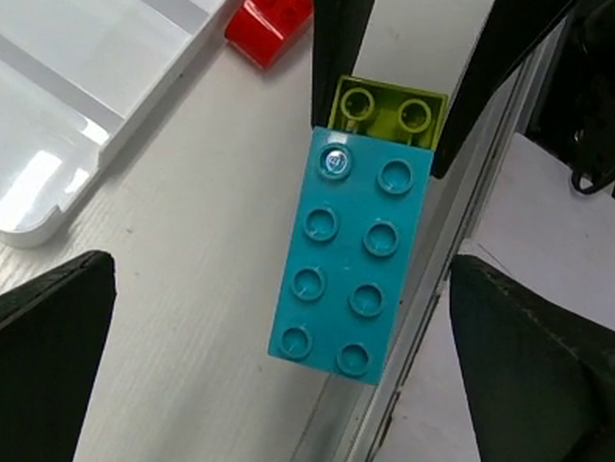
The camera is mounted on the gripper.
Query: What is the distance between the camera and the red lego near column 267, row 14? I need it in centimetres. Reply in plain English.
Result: The distance from the camera to the red lego near column 267, row 14 is 34.3 centimetres.
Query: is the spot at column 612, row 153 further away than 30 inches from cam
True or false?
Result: false
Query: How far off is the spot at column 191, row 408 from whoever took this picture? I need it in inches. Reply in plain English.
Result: The spot at column 191, row 408 is at a depth of 12.5 inches.
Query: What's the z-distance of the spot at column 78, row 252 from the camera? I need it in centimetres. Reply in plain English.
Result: In camera coordinates, the spot at column 78, row 252 has a depth of 31.6 centimetres.
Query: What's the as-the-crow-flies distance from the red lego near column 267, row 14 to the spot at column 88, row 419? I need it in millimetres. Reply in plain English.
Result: A straight line from the red lego near column 267, row 14 to the spot at column 88, row 419 would be 234 millimetres long.
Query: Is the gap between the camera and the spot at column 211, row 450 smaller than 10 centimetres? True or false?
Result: false
